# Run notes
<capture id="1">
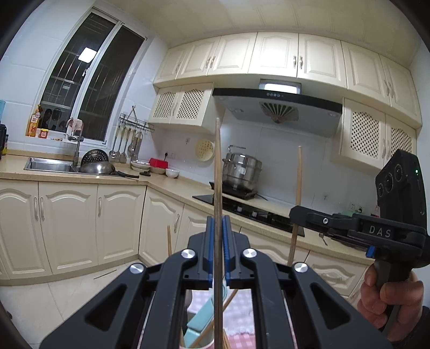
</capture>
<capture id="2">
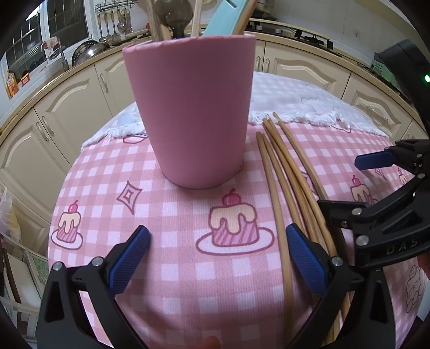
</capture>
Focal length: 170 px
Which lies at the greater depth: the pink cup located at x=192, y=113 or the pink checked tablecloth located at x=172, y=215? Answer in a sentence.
From the camera's viewpoint, the farther of the pink cup located at x=192, y=113 and the pink checked tablecloth located at x=172, y=215 is the pink checked tablecloth.
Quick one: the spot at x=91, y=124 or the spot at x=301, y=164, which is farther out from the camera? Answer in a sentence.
From the camera's viewpoint, the farther of the spot at x=301, y=164 and the spot at x=91, y=124 is the spot at x=91, y=124.
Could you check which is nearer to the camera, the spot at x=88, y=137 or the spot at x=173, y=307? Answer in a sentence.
Comparing the spot at x=88, y=137 with the spot at x=173, y=307, the nearer to the camera is the spot at x=173, y=307.
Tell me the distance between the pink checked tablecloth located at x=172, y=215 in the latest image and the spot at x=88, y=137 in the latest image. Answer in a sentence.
Going straight from the pink checked tablecloth located at x=172, y=215 in the latest image to the spot at x=88, y=137 in the latest image covers 3.5 ft.
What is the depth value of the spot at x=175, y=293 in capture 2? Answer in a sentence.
The spot at x=175, y=293 in capture 2 appears at a camera distance of 0.3 ft.
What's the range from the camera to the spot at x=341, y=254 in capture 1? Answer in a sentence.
The distance between the lens and the spot at x=341, y=254 in capture 1 is 2.0 ft.
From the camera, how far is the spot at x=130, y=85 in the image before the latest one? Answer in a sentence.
The spot at x=130, y=85 in the image before the latest one appears at a camera distance of 4.4 ft.
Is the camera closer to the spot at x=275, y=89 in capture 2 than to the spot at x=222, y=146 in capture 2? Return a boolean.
False
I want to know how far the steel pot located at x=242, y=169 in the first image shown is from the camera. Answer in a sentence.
The camera sees the steel pot located at x=242, y=169 in the first image shown at a depth of 3.6 ft.
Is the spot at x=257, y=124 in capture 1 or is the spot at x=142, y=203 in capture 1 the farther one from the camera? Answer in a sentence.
In terms of distance to the camera, between the spot at x=257, y=124 in capture 1 and the spot at x=142, y=203 in capture 1 the larger belongs to the spot at x=257, y=124 in capture 1.
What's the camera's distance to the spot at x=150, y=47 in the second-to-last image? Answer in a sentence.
The photo places the spot at x=150, y=47 in the second-to-last image at a depth of 4.2 ft.
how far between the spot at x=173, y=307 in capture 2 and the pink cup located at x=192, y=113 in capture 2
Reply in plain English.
Straight-line distance, the spot at x=173, y=307 in capture 2 to the pink cup located at x=192, y=113 in capture 2: 0.4 ft.
